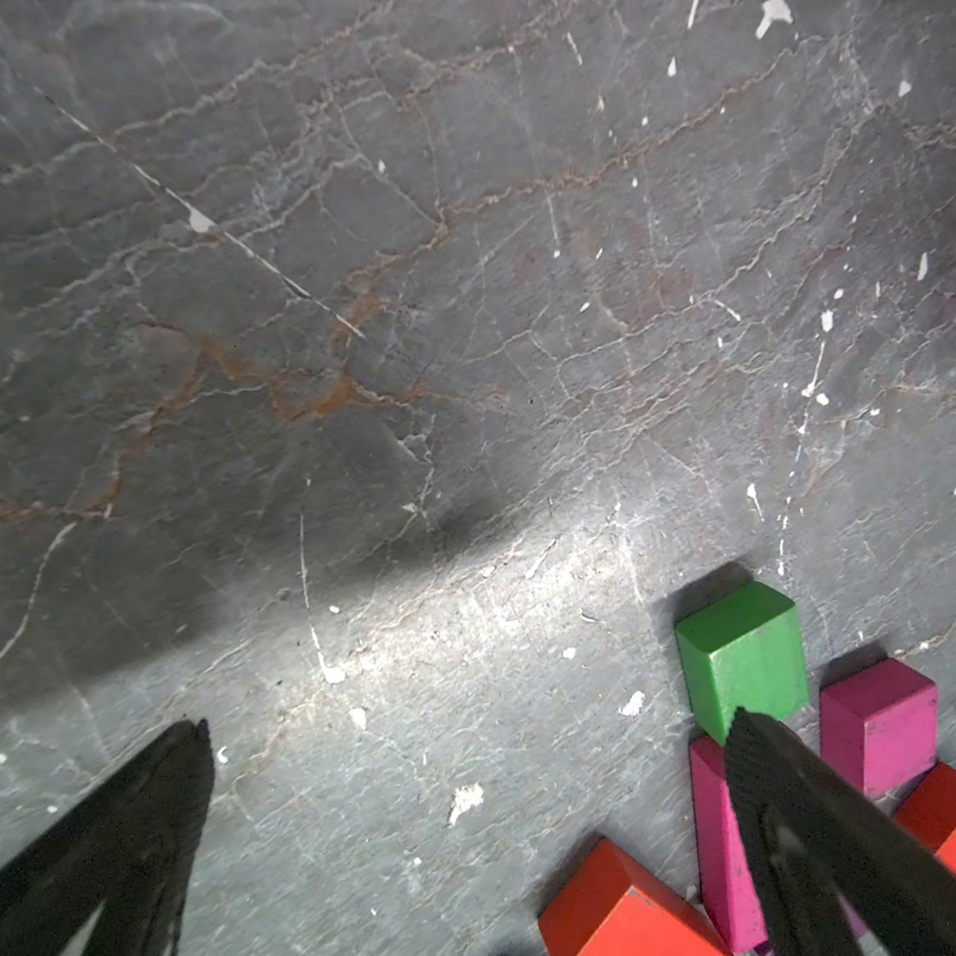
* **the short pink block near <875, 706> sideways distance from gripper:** 4.9 inches right.
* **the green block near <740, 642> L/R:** Right.
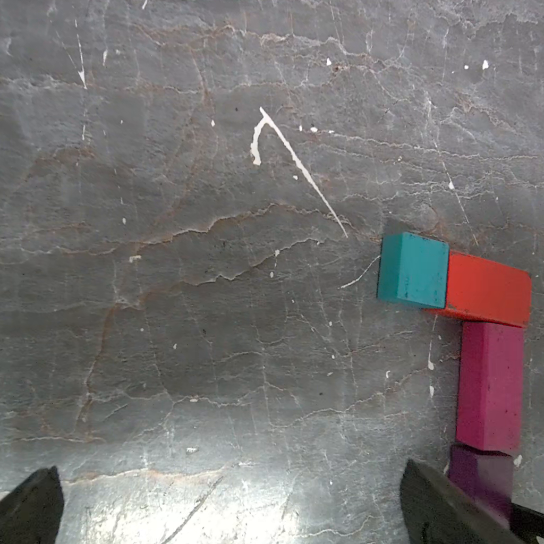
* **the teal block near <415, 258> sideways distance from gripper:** 3.5 inches right.
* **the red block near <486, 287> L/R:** Right.
